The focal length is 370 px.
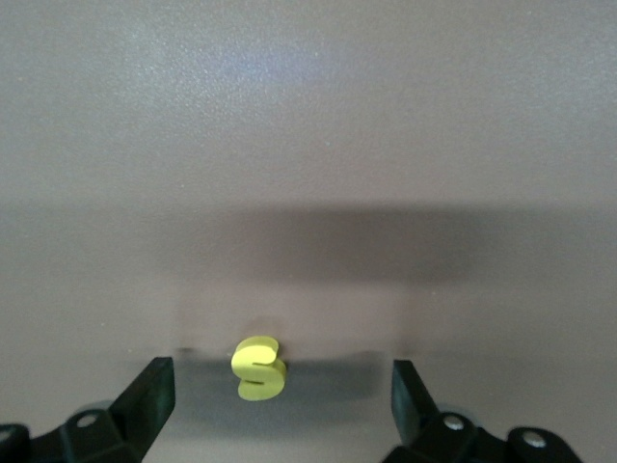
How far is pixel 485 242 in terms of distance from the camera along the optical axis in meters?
0.144

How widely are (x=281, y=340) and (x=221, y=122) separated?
0.291 feet

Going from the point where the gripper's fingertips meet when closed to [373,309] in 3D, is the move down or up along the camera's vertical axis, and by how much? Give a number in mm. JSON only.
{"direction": "up", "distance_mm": 29}

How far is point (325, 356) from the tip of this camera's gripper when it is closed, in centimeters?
2.1

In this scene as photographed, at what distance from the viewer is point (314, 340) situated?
15.3 centimetres

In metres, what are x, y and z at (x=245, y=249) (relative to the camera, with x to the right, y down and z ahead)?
(-0.026, 0.006, 0.146)

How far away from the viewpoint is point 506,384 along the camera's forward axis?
6.17 inches

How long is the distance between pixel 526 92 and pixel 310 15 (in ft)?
0.268

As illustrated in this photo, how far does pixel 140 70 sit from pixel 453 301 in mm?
147

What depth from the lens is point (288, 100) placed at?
5.30 inches

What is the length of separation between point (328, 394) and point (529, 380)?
8.6 centimetres

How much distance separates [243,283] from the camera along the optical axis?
0.488 feet

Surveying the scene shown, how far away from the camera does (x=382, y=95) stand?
0.134 meters

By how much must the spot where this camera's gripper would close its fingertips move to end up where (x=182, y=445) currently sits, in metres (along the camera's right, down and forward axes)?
(-0.046, 0.035, 0.001)

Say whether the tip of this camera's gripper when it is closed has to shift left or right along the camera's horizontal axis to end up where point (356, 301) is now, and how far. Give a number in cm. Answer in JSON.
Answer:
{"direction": "right", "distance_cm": 2.9}

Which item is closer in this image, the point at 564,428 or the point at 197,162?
the point at 197,162

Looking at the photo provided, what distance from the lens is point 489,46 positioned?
13.0cm

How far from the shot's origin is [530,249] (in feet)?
0.475

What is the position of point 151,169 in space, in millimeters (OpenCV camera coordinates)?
(-60, -24, 140)

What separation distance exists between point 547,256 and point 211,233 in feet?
0.432

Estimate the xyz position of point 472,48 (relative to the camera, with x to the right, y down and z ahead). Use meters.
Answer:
(0.057, -0.065, 0.131)

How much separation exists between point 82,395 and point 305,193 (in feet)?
0.428

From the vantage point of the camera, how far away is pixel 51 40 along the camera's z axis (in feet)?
0.431

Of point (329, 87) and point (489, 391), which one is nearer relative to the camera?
point (329, 87)
